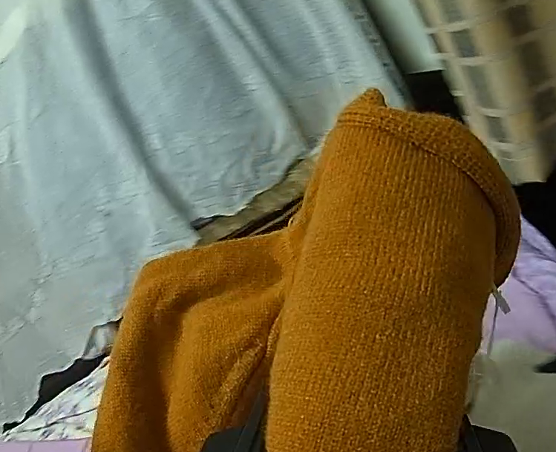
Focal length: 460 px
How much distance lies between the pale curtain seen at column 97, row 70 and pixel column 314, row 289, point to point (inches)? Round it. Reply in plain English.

In the real scene, the pale curtain seen at column 97, row 70 and pixel column 314, row 289 are separated by 31 inches, point to point.

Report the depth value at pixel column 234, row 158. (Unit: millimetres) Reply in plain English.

The range from the camera to pixel column 234, row 158 is 802 millimetres.

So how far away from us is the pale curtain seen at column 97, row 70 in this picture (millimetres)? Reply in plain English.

The depth of the pale curtain seen at column 97, row 70 is 761 millimetres.

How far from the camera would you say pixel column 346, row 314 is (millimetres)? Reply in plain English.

Pixel column 346, row 314 sits 99 millimetres from the camera.

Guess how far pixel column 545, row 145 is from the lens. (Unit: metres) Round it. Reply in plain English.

In camera coordinates, pixel column 545, row 145 has a depth of 0.38 metres.

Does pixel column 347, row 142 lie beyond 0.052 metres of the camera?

yes

